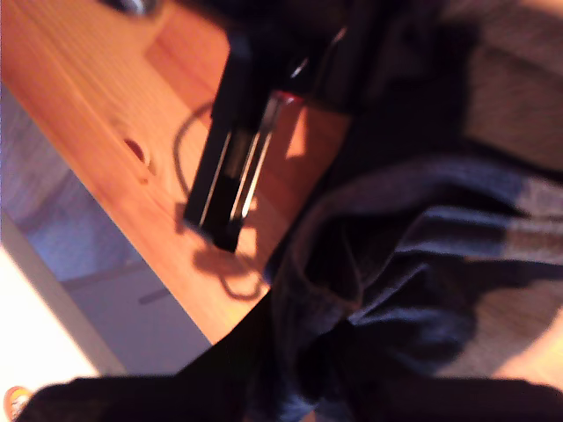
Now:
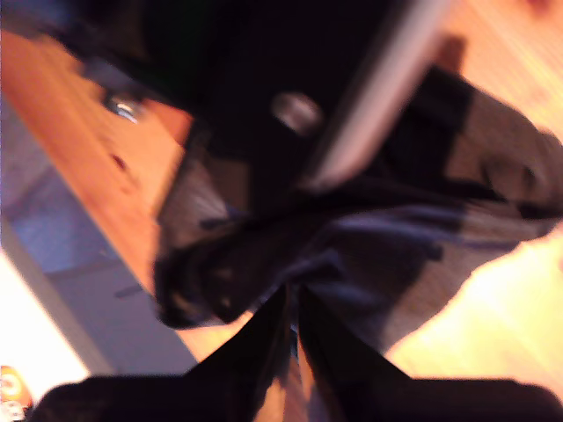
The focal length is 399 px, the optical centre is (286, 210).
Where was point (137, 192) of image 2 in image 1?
[155, 179]
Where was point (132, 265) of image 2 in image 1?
[153, 265]
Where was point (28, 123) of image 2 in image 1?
[31, 111]
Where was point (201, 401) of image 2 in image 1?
on the gripper
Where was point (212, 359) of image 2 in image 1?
on the gripper
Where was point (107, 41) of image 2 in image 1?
moved
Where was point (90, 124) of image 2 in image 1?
[99, 106]
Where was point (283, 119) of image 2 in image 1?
moved
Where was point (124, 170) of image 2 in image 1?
[141, 156]
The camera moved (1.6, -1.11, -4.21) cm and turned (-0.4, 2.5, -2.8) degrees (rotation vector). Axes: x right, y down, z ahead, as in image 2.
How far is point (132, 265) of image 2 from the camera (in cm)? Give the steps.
Same point in image 1: (153, 265)
Lens distortion: small
Without the rotation = (153, 265) rotated by (0.4, -2.5, 2.8) degrees = (131, 256)
Parallax in y = 256 - 265 = -9 px, too small to triangulate
Depth ≈ 29.0 cm
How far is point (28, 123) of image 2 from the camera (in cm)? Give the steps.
Same point in image 1: (31, 111)
Lens distortion: small
Without the rotation = (31, 111) rotated by (0.4, -2.5, 2.8) degrees = (11, 92)
Parallax in y = 92 - 123 = -31 px
Pixels from centre = 92 - 210 = -118 px
Depth = (focal length * move down - pixels from centre * move ahead) / parallax = (399 * (-1.11) - (-118) * (-4.21)) / (-31) = (-442.89 - 496.78) / (-31) = -939.67 / (-31) = 30.3 cm
